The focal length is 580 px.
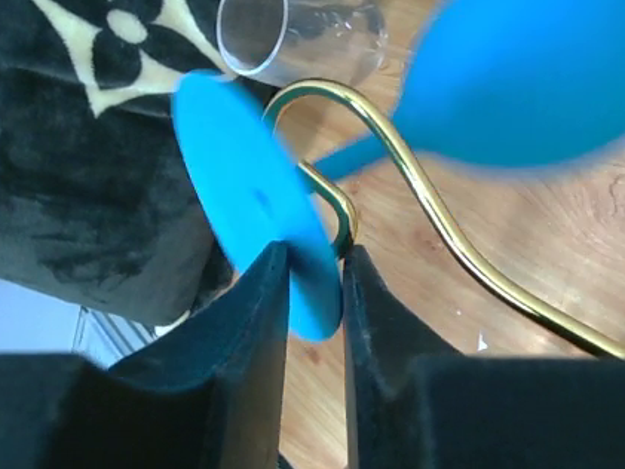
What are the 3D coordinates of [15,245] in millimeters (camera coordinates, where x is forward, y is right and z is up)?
(472, -236, -8)

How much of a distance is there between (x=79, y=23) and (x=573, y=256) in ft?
1.134

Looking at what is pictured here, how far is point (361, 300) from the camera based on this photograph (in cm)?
10.6

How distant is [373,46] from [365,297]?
0.248 m

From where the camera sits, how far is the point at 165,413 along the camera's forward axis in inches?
1.82

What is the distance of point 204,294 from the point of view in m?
0.623

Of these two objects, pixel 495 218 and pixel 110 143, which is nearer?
pixel 495 218

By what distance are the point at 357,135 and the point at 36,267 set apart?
288 mm

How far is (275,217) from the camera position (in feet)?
0.480

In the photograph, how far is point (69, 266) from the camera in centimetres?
49.4

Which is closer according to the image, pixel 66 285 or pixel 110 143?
pixel 110 143

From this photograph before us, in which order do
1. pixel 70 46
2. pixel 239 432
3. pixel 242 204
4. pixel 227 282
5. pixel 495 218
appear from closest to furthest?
pixel 239 432
pixel 242 204
pixel 70 46
pixel 495 218
pixel 227 282

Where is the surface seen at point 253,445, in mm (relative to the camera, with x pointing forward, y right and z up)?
(81, -8, -29)

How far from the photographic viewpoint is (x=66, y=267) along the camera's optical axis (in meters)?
0.495

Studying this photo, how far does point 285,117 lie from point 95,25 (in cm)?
20.9

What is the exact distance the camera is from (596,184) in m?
0.347

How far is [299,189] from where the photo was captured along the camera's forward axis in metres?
0.130

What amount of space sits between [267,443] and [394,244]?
0.371 m

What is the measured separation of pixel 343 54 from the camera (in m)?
0.306

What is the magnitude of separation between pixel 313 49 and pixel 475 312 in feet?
0.748

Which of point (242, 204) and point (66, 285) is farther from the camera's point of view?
point (66, 285)

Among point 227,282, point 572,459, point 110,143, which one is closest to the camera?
point 572,459

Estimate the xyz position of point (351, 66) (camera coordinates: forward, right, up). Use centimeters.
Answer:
(31.6, 2.2, 9.4)
